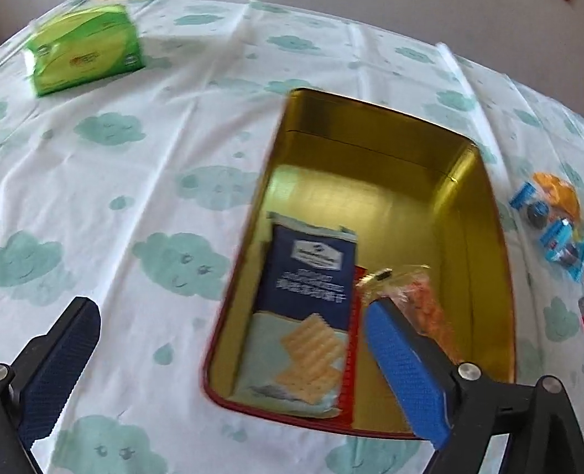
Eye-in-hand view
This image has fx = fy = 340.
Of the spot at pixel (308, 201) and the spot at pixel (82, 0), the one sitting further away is the spot at pixel (82, 0).
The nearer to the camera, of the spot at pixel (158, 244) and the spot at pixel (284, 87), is the spot at pixel (158, 244).
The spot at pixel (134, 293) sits eight inches from the camera.
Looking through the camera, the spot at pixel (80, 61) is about eleven inches away.
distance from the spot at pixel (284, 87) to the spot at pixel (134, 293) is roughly ten inches
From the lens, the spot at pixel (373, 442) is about seven inches away.
